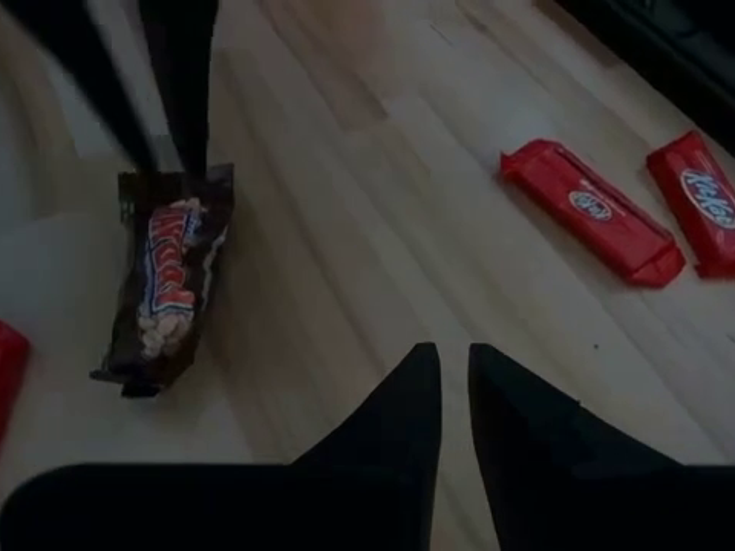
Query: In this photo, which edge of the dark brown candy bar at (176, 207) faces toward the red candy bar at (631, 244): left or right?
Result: right
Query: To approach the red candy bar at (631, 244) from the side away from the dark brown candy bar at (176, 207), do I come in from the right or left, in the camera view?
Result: right
